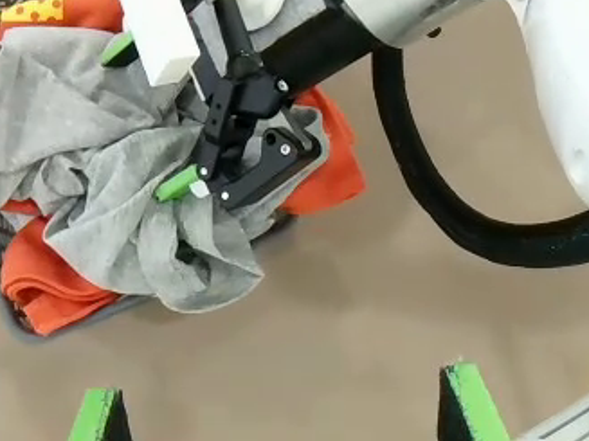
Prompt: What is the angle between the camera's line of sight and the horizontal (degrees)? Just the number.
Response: 78

